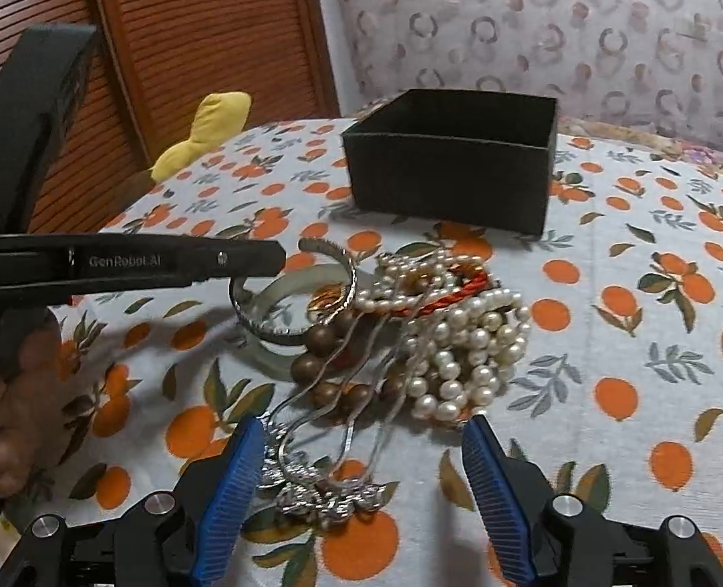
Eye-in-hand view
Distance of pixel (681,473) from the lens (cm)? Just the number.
11
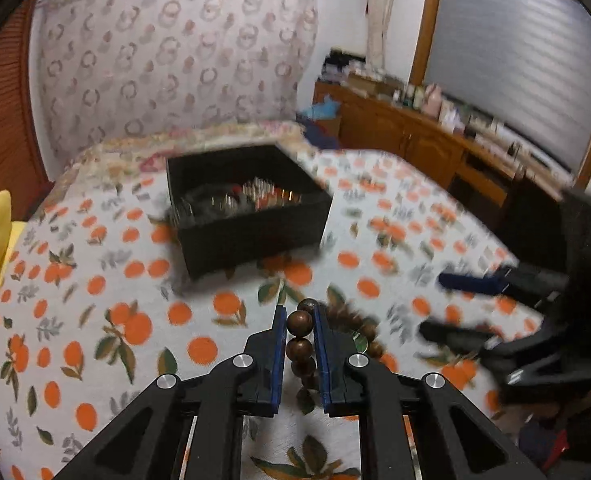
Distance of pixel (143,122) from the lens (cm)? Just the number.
155
